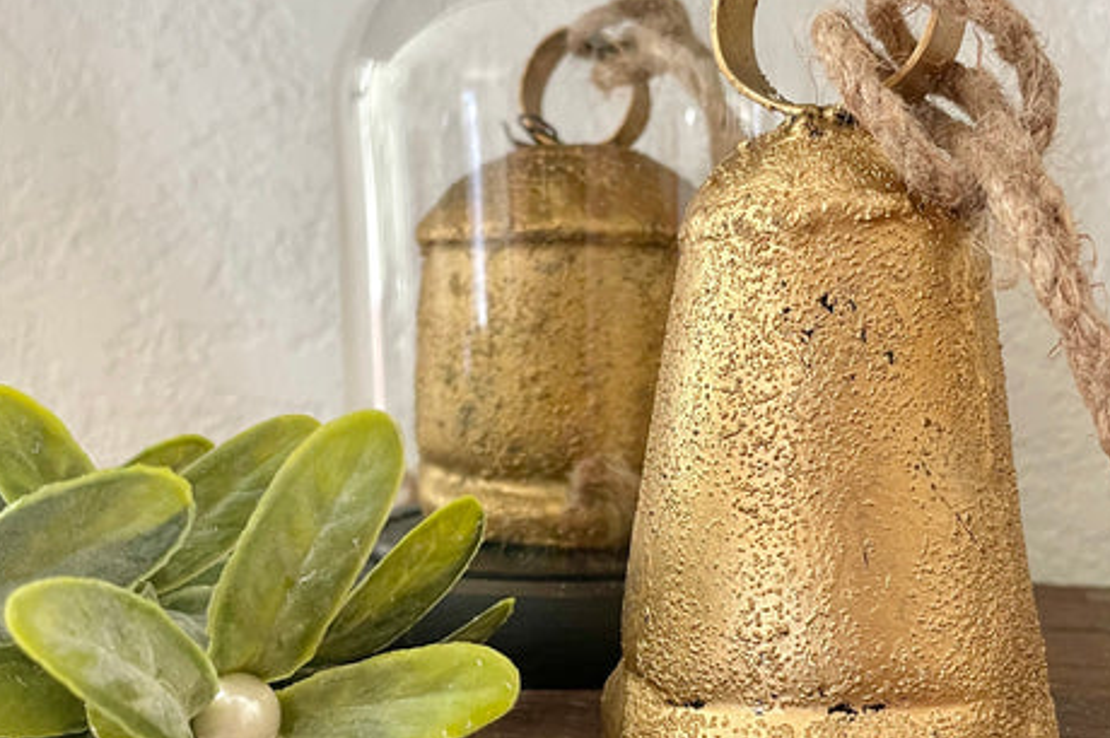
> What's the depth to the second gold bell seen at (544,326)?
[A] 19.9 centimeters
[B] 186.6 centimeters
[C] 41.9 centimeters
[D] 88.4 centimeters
[C] 41.9 centimeters
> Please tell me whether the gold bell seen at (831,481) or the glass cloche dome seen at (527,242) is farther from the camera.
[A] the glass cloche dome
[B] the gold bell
[A] the glass cloche dome
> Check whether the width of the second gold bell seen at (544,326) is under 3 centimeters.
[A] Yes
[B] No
[B] No
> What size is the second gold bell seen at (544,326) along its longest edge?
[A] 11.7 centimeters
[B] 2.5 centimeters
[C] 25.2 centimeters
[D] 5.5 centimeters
[A] 11.7 centimeters
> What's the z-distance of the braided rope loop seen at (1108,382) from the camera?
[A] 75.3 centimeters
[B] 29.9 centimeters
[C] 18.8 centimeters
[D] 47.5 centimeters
[B] 29.9 centimeters
